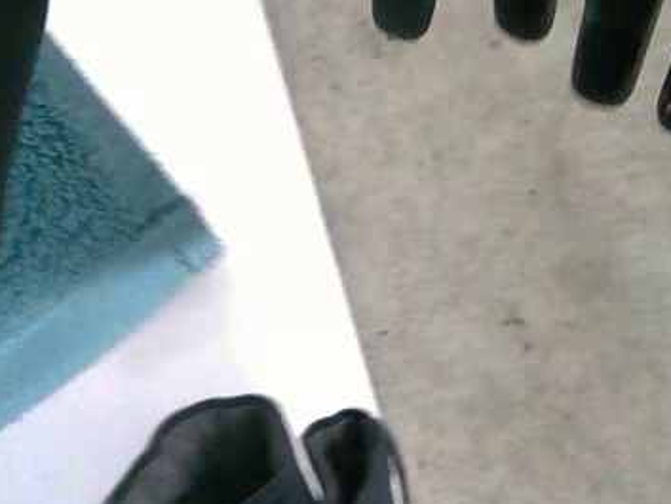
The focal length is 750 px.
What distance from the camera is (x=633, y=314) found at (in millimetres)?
467

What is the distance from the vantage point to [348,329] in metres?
0.50

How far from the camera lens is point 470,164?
1.601 feet

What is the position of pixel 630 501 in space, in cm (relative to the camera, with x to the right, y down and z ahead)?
(19.6, 16.6, 47.7)

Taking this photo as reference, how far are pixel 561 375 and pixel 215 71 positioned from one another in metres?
0.29

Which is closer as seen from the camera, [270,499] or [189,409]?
[270,499]

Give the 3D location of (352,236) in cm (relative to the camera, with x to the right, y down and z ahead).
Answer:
(1.2, -1.0, 51.4)

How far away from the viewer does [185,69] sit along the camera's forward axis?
14.14 inches

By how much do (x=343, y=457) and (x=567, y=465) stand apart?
11.68 inches

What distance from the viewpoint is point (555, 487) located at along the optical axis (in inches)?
19.30

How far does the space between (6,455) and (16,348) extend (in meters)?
0.03

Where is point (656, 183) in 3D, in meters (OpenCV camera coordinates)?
(0.200, -0.043, 0.457)

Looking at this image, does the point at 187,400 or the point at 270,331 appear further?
the point at 270,331

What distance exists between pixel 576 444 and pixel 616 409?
0.04 meters

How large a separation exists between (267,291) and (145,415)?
0.14m

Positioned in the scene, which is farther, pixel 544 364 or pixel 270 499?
pixel 544 364

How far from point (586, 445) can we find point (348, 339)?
17.3 cm

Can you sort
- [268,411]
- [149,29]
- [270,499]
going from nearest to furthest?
[270,499] < [268,411] < [149,29]

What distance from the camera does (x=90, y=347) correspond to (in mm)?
232

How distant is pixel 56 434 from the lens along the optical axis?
207mm

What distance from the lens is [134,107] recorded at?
30.1 centimetres

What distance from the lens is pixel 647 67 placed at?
1.486ft

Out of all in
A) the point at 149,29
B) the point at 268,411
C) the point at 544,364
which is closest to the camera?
the point at 268,411
